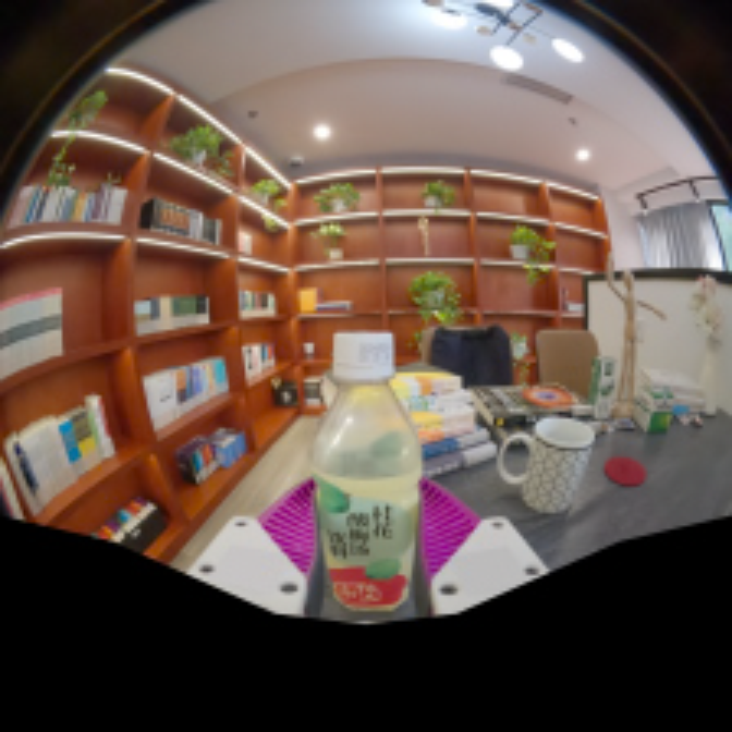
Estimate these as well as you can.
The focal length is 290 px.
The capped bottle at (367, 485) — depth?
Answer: 10.4 centimeters
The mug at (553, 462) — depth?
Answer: 23.6 centimeters
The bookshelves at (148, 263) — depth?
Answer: 109.0 centimeters
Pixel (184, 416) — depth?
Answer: 122.2 centimeters
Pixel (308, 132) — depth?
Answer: 167.2 centimeters
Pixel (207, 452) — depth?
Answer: 143.1 centimeters
